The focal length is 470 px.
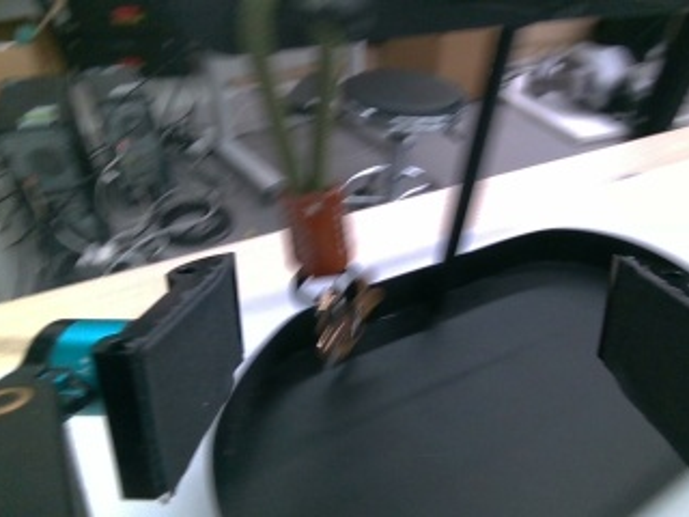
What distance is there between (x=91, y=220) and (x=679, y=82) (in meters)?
1.546

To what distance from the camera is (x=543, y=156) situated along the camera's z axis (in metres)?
1.960

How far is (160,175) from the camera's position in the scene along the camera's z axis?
1656 millimetres

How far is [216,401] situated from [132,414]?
22mm

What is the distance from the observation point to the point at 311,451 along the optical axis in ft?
0.721

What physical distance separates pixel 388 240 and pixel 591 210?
0.179m

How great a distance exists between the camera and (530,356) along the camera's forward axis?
0.264 m

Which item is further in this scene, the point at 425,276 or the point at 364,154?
the point at 364,154

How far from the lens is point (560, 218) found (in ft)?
1.250

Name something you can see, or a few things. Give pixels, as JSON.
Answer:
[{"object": "orange tag", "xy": [321, 229]}]

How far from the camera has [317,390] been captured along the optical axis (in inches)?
9.68

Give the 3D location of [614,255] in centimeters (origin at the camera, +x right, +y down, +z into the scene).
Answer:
(18.7, -0.2, 31.1)

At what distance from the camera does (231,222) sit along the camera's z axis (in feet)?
5.414

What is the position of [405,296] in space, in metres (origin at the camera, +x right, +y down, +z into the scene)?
(0.037, 0.023, 0.281)

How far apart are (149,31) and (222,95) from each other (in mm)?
820

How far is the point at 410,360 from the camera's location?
0.858 feet

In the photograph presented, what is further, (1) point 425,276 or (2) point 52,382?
(1) point 425,276

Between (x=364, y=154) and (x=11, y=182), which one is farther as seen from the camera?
(x=364, y=154)
